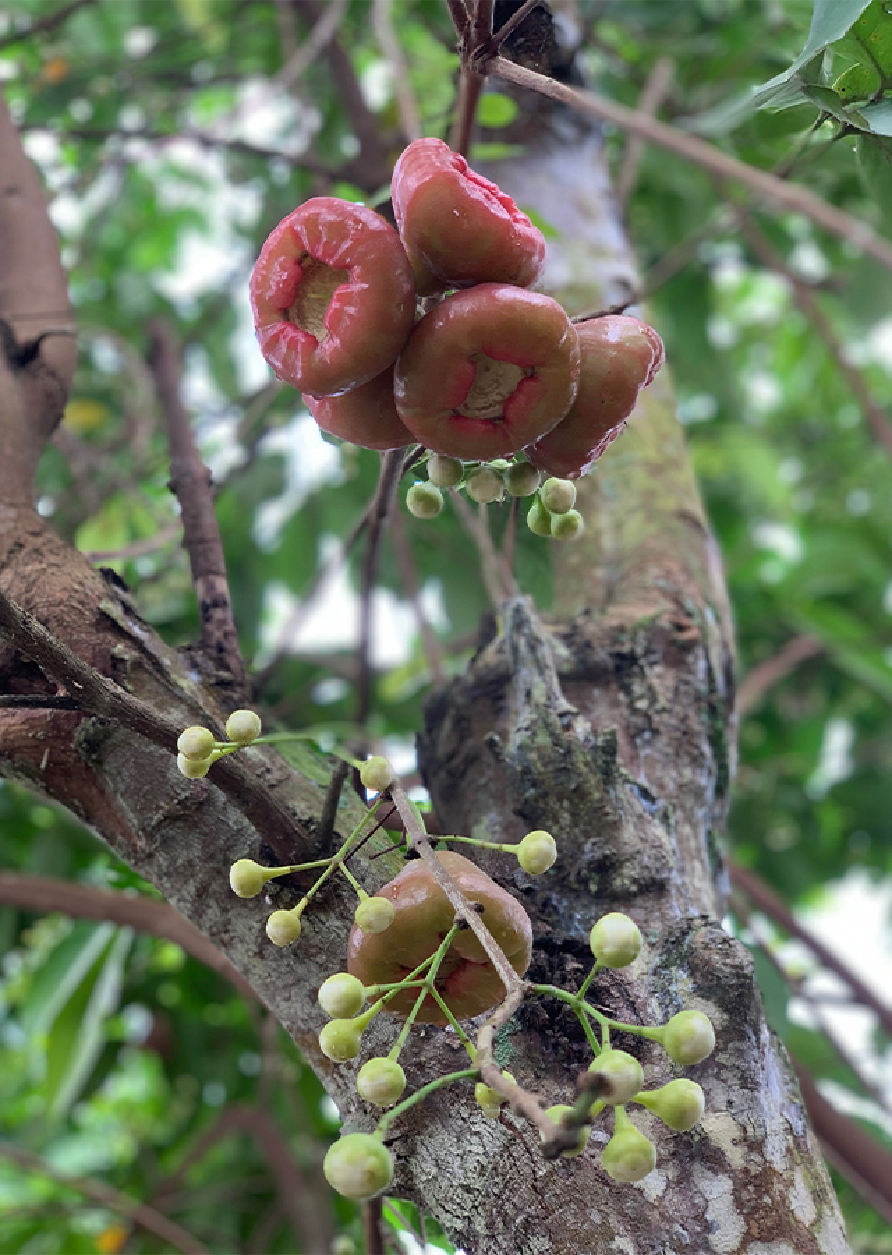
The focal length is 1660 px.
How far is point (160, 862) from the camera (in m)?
0.49
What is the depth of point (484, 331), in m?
0.42
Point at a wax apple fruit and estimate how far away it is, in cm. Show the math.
Pixel: (332, 296)
Endpoints: (324, 395), (339, 200)
Span in pixels = √((339 − 324)² + (395 − 200)²) = 196 px
Actual span ≈ 5.0 cm
Depth = focal length × actual span / span in pixels = 1660 × 5.0 / 196 = 42.3 cm
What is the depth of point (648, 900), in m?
0.51
